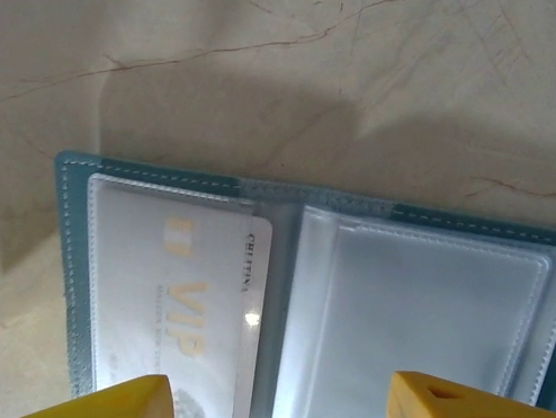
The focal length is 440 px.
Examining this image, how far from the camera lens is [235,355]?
0.435 feet

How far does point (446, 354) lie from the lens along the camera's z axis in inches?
4.65

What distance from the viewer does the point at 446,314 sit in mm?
116

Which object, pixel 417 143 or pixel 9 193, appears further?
pixel 9 193

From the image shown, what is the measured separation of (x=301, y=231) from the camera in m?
0.12

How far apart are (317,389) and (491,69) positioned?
98 mm

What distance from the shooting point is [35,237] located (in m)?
0.15

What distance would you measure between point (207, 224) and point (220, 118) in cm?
3.1

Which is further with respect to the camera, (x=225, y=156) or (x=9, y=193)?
(x=9, y=193)

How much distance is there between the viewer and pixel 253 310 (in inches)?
4.99

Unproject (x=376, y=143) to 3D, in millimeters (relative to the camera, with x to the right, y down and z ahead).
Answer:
(26, -17, 119)

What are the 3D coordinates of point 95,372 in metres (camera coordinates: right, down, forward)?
(-0.065, 0.058, 0.152)

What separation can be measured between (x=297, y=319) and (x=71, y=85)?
0.10 m

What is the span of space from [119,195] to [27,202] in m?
0.05

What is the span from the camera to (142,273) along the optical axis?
0.437 ft

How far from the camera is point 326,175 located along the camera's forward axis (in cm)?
12.4

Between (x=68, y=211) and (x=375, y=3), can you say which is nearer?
(x=375, y=3)
